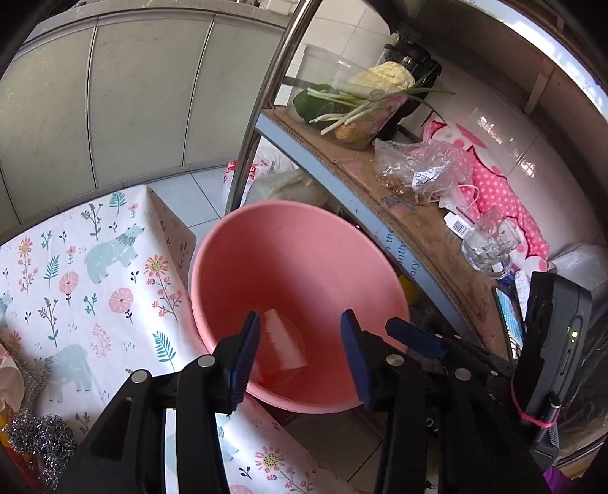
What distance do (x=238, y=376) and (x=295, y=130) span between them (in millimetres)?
387

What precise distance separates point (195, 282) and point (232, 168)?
2.427ft

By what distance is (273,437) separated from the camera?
122mm

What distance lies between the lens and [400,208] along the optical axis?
314 mm

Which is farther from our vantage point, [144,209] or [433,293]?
[433,293]

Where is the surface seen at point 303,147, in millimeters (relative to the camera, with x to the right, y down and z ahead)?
(3, -184, 360)

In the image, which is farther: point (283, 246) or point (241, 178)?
point (241, 178)

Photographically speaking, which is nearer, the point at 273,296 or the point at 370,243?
the point at 370,243

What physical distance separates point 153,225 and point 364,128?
0.363 metres

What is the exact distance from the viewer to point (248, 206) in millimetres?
231

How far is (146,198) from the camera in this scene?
0.192 meters

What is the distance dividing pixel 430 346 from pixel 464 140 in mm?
510

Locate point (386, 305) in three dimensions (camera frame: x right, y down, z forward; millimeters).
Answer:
(100, 56, 263)

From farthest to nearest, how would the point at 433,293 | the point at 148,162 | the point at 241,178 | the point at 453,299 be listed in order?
the point at 148,162
the point at 241,178
the point at 433,293
the point at 453,299

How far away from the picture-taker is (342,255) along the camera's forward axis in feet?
1.001

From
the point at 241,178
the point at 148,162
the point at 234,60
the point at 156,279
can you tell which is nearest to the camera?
the point at 156,279

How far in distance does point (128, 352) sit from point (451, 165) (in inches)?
16.19

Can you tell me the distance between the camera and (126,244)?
16.2cm

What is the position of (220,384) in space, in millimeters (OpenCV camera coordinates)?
(-28, 44, 70)

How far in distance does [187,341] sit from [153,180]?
95.5 cm

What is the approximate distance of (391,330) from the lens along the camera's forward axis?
19.2cm

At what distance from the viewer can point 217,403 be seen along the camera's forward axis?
0.064m

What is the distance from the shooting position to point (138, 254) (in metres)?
0.161
